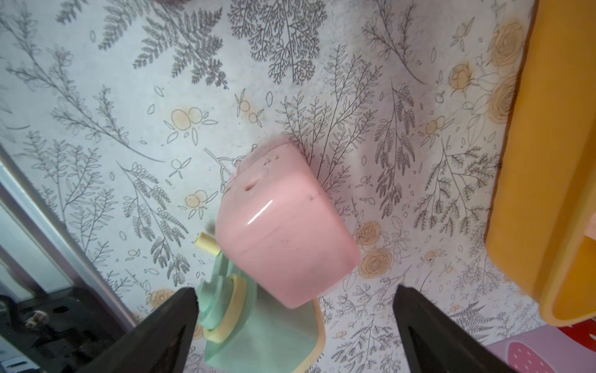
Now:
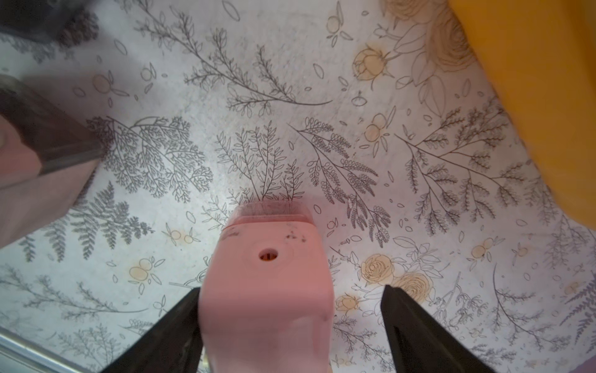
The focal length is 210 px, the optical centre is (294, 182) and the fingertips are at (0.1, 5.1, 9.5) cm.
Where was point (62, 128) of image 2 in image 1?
out of view
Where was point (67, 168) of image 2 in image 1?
out of view
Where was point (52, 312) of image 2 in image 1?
[43, 99]
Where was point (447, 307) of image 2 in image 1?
[389, 288]
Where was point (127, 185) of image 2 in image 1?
[235, 25]
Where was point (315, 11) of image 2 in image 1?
[459, 11]
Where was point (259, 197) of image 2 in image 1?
[332, 122]
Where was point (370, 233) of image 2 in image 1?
[382, 202]
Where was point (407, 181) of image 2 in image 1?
[426, 178]
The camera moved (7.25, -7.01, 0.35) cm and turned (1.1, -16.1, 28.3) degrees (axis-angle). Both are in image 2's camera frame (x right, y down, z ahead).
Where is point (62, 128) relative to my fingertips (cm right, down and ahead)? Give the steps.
Same point in image 1: out of view, so can't triangulate
Estimated depth ≈ 10.6 cm
Right of the camera ≈ -11.8 cm
Down from the camera ≈ -2.6 cm
From the fingertips = (right, down, depth) − fingertips = (-11.8, -2.6, 10.6) − (0.1, 5.1, 9.5) = (-11.9, -7.7, 1.1) cm
Between the fingers? no
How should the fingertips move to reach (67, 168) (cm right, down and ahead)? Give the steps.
Same point in image 1: out of view, so can't triangulate
Estimated depth ≈ 10.5 cm
Right of the camera = (x − centre x) × depth / focal length = (67 − 294) × 10.5 / 210 = -11.3 cm
Down from the camera = (y − centre y) × depth / focal length = (168 − 182) × 10.5 / 210 = -0.7 cm
From the fingertips = (right, down, depth) − fingertips = (-11.3, -0.7, 10.5) − (0.1, 5.1, 9.5) = (-11.4, -5.8, 1.0) cm
Between the fingers? no
